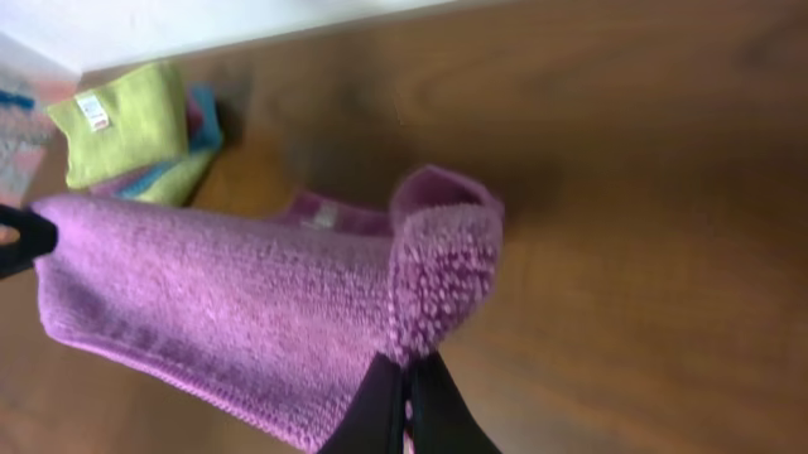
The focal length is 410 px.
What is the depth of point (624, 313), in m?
0.250
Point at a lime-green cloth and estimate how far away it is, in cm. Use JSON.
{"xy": [142, 140], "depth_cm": 44.3}
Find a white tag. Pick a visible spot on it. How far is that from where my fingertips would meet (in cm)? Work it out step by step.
Where the fingertips would meet: at (399, 375), depth ≈ 9.5 cm
White tag: at (89, 102), depth ≈ 46.4 cm
Forward = object depth - fingertip depth = 46.4 - 9.5 = 36.9 cm
Right of the fingertips ≈ -35.6 cm
Down from the fingertips ≈ -17.5 cm
Straight-line distance = √(forward² + right² + down²) = √(36.9² + (-35.6)² + (-17.5)²) = 54.2 cm
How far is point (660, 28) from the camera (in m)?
0.295
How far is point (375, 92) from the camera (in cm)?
41.0
